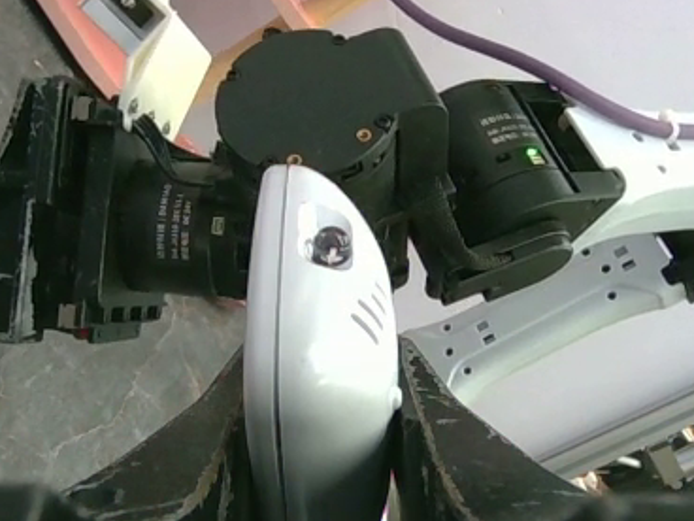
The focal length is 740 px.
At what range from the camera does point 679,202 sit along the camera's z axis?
0.358 m

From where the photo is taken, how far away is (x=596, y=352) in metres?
0.875

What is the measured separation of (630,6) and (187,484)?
0.828 metres

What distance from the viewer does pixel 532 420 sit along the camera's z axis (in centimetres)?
90.4

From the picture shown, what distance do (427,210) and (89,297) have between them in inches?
5.19

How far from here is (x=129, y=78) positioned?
11.71 inches

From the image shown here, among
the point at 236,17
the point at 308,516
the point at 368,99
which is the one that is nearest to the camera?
the point at 308,516

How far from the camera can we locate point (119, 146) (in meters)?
0.286

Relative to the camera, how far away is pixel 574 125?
1.036 ft

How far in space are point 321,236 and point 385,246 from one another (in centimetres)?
18.1

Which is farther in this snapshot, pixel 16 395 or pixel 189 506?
pixel 16 395

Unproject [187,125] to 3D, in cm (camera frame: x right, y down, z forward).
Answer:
(-18.3, -15.5, 84.7)

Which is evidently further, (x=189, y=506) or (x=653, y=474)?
(x=653, y=474)

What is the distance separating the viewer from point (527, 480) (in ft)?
0.259

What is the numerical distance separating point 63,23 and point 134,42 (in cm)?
36.5

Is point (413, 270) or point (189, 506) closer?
point (189, 506)

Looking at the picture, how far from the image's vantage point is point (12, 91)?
1.737ft

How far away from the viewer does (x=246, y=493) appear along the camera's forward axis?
0.311 feet

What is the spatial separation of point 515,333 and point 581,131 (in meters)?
0.214

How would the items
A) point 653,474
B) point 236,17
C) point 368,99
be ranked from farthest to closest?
point 653,474 > point 236,17 > point 368,99

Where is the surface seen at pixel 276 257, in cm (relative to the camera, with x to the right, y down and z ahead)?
(-1.0, 0.0, 10.5)

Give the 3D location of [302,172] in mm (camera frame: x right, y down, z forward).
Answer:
(-7, -14, 115)

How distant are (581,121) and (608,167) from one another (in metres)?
0.024
